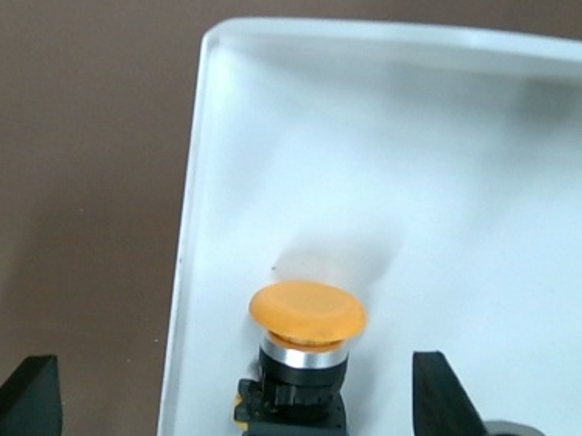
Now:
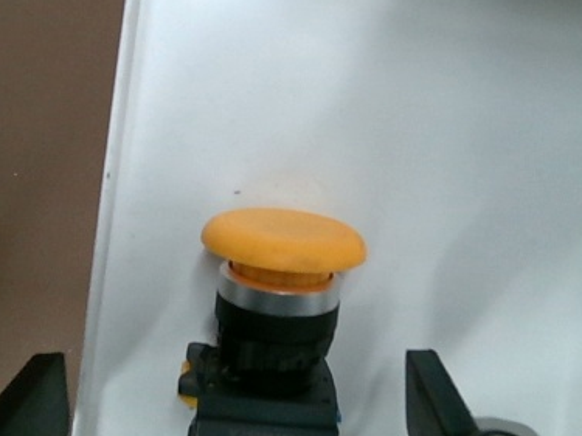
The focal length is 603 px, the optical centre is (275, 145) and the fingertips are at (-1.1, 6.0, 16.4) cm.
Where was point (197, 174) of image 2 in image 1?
[245, 255]
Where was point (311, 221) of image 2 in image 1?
[327, 296]
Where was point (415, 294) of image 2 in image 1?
[408, 341]
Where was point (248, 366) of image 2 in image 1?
[282, 402]
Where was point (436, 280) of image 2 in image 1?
[427, 332]
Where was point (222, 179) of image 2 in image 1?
[263, 258]
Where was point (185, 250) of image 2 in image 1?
[236, 311]
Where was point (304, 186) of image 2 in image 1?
[323, 264]
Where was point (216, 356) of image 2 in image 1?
[259, 391]
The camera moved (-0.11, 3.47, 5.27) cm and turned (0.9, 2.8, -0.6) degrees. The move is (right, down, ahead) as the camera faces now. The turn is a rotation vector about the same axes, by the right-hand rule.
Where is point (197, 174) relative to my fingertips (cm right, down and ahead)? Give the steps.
Same point in image 1: (245, 255)
Lens distortion: small
Corrected for the turn = (245, 255) rotated by (-0.9, -2.8, 0.6) degrees = (214, 265)
Shift in y = 265 - 174 = 91 px
Pixels from centre = 265 - 145 = 120 px
Depth = (focal length × move down - pixels from centre × move ahead) / shift = (603 × 3.47 - 120 × 5.27) / 91 = (2092.41 - 632.4) / 91 = 1460.01 / 91 = 16.0 cm
Right of the camera = (x - centre x) × depth / focal length = (197 - 275) × 16.0 / 603 = -2.1 cm
Down from the camera = (y - centre y) × depth / focal length = (174 - 145) × 16.0 / 603 = 0.8 cm
Offset = (right, down, depth) - fingertips = (-2.1, 0.8, 16.0) - (-1.1, 6.0, 16.4) = (-1.0, -5.2, -0.4) cm
Would closing now pinch that exact spot? no
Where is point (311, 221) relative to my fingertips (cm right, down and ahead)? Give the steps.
Same point in image 1: (327, 296)
Lens distortion: small
Corrected for the turn = (327, 296) rotated by (-0.9, -2.8, 0.6) degrees = (296, 306)
Shift in y = 306 - 221 = 85 px
Pixels from centre = 306 - 145 = 161 px
Depth = (focal length × move down - pixels from centre × move ahead) / shift = (603 × 3.47 - 161 × 5.27) / 85 = (2092.41 - 848.47) / 85 = 1243.94 / 85 = 14.6 cm
Right of the camera = (x - centre x) × depth / focal length = (311 - 275) × 14.6 / 603 = 0.9 cm
Down from the camera = (y - centre y) × depth / focal length = (221 - 145) × 14.6 / 603 = 1.8 cm
Offset = (right, down, depth) - fingertips = (0.9, 1.8, 14.6) - (-1.1, 6.0, 16.4) = (2.0, -4.2, -1.8) cm
Would closing now pinch that exact spot? no
